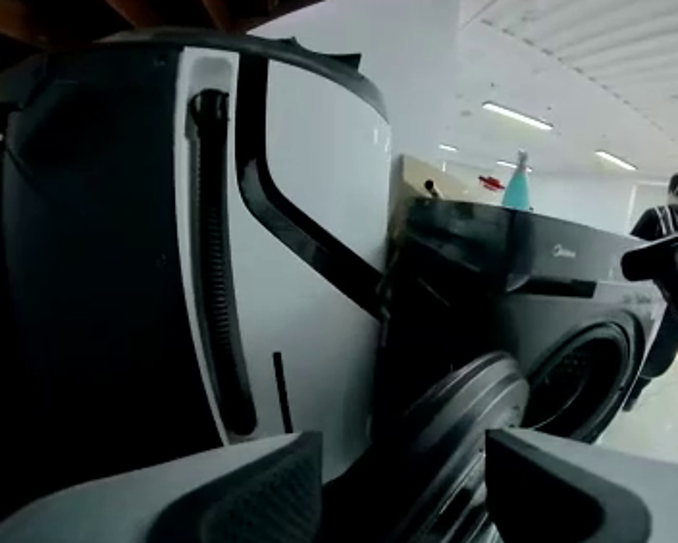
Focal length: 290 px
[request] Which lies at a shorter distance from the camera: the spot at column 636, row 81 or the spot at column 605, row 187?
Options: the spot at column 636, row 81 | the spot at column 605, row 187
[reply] the spot at column 636, row 81
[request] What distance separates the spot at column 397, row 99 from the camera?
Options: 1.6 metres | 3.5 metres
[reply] 1.6 metres
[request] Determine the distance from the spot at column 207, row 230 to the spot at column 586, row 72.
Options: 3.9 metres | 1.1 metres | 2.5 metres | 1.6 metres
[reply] 3.9 metres
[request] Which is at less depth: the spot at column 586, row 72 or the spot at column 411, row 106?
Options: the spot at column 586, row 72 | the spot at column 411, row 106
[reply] the spot at column 411, row 106
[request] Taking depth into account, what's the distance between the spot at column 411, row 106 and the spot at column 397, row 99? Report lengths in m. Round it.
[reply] 0.1 metres
